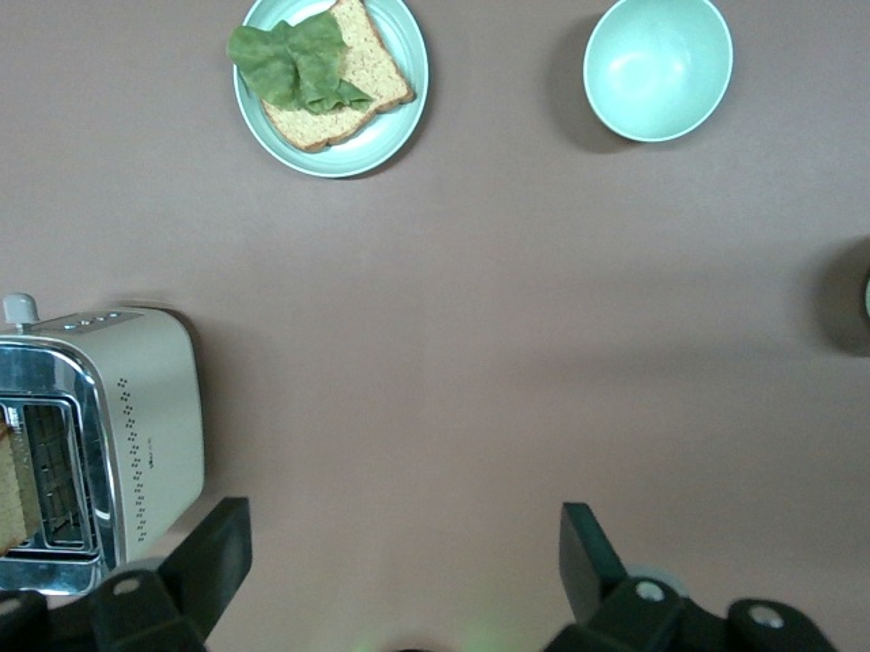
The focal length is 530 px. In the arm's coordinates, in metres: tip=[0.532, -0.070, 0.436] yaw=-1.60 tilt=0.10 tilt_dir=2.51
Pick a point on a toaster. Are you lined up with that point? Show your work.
Toaster: at (101, 413)
Going straight down, the gripper lands at: (452, 320)
Gap right in the image ≈ -0.301 m
Gap up in the image ≈ -0.053 m
Image right, in the arm's axes = (cos(yaw), sin(yaw)) = (cos(-1.60), sin(-1.60)) = (-0.029, -1.000)
Image up, in the arm's axes = (-sin(yaw), cos(yaw)) = (1.000, -0.029)
Move = gap right · image right + gap up · image up = -0.301 · (-0.029, -1.000) + (-0.053) · (1.000, -0.029) = (-0.044, 0.303) m
Target = tip + move = (0.532, -0.070) + (-0.044, 0.303) = (0.488, 0.233) m
Distance to move = √((-0.044)² + 0.303²) = 0.306 m
Lined up (within 0.02 m)? 0.306 ≥ 0.02, so no
